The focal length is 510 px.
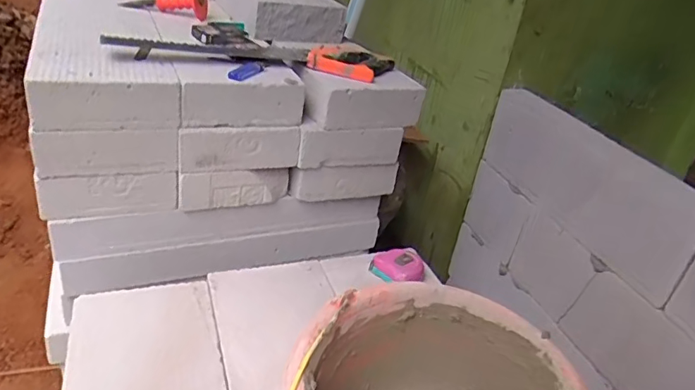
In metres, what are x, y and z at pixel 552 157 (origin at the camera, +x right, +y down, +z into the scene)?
(0.491, -0.090, 1.213)

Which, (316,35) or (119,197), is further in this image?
(316,35)

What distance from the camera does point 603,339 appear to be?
106.7cm

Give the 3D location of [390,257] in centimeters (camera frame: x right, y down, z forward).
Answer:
(7.7, 11.3, 92.0)

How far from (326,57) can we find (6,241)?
152.3 centimetres

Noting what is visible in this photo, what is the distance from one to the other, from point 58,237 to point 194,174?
234 mm

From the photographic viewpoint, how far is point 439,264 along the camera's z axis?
177.0 cm

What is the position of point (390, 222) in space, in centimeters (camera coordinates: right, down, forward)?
(16.9, 11.0, 200.7)

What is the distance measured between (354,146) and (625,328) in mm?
655

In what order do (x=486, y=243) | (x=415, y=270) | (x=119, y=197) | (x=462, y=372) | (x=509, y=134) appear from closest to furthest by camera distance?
(x=462, y=372), (x=119, y=197), (x=415, y=270), (x=509, y=134), (x=486, y=243)

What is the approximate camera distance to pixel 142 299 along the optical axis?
0.814 m

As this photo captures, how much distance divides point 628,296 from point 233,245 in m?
0.781

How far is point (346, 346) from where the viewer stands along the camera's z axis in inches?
22.56

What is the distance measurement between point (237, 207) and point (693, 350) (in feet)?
2.782

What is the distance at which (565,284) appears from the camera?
1.171 metres

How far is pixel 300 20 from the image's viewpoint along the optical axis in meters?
1.073

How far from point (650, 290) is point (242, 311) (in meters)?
0.749

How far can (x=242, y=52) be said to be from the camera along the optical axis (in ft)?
2.932

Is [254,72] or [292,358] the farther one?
[254,72]

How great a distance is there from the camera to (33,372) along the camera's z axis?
1370 millimetres

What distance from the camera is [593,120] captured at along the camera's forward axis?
5.342 feet

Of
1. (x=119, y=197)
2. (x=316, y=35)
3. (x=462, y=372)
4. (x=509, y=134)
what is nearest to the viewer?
(x=462, y=372)

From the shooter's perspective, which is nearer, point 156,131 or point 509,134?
point 156,131
